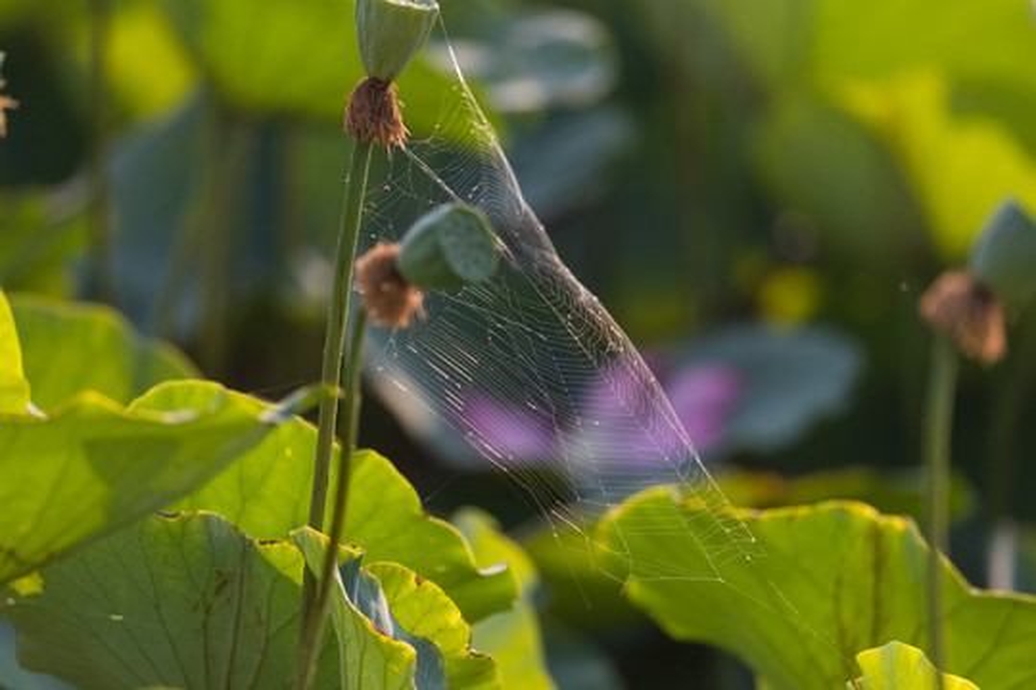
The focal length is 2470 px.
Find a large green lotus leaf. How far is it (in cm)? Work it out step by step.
Location: (369, 516)
Edge pixels: (231, 466), (515, 585)
Span in pixels = sqrt((515 - 231)^2 + (585 - 466)^2) = 308 px
Actual span: about 23.3 cm
Distance from the camera = focal length * actual span / span in pixels = 2470 * 23.3 / 308 = 186.9 cm
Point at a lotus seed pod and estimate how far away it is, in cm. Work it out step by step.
Location: (449, 250)
Edge pixels: (396, 263), (495, 236)
Span in pixels = sqrt((495 - 396)^2 + (263 - 236)^2) = 103 px
Actual span: about 6.6 cm
Distance from the camera = focal length * actual span / span in pixels = 2470 * 6.6 / 103 = 158.3 cm
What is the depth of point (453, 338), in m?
2.124
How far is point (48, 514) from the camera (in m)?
1.645
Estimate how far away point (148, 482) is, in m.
1.611
